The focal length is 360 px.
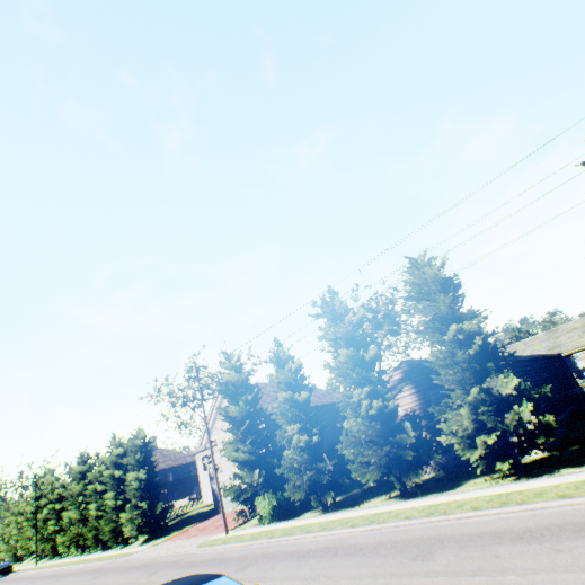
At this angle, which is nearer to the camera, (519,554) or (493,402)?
(519,554)

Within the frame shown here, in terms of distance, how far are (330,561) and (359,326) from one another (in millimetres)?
11031

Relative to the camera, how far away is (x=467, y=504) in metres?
12.6

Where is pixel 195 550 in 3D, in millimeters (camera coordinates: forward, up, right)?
(21181, -15610, -5815)

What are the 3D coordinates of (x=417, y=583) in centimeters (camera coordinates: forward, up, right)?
(794, -660, 282)

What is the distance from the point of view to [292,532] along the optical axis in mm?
17161

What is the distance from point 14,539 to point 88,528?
37.2 meters

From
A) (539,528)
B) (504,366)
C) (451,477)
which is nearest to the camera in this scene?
(539,528)

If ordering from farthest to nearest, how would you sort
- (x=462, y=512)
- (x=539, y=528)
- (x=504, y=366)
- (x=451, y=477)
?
(x=451, y=477)
(x=504, y=366)
(x=462, y=512)
(x=539, y=528)

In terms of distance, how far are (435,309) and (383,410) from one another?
236 inches

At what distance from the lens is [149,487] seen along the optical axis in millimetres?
35506

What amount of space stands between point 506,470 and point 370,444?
248 inches

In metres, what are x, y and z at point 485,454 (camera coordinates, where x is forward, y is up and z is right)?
(14.86, -6.86, 8.04)

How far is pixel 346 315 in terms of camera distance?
22.0 metres

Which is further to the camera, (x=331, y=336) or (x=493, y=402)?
(x=331, y=336)

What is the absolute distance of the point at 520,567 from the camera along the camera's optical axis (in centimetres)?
721

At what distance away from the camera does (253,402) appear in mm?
27223

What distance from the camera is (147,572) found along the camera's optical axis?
19292mm

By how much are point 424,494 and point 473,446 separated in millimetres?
3839

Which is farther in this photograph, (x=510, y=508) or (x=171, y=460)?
(x=171, y=460)

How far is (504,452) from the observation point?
47.6 feet

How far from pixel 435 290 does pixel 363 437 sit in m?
8.62

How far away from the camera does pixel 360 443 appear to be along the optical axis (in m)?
19.2
